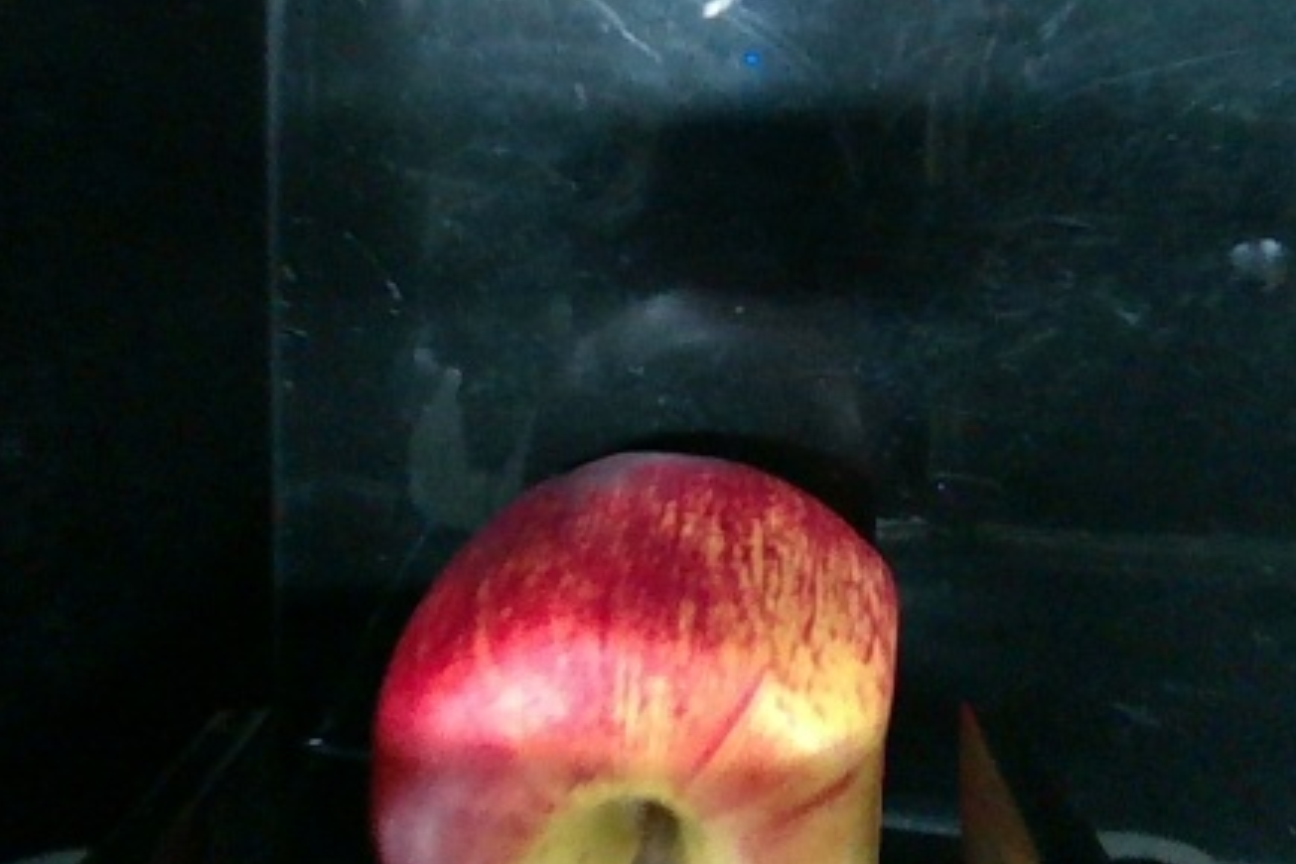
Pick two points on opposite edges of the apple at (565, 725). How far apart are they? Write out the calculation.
True size ~ 6.1 cm
Opposite edges: (376, 725), (886, 725)
Size in pixels = 886 - 376 = 510 px
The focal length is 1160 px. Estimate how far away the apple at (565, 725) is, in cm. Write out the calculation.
Distance = focal length * true size / size in pixels = 1160 * 6.1 / 510 = 13.9 cm
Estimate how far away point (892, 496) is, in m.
0.188
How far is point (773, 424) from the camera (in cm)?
18.5
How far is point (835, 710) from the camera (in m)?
0.135
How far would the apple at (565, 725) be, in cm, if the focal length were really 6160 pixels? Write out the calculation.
Distance = focal length * true size / size in pixels = 6160 * 6.1 / 510 = 73.7 cm
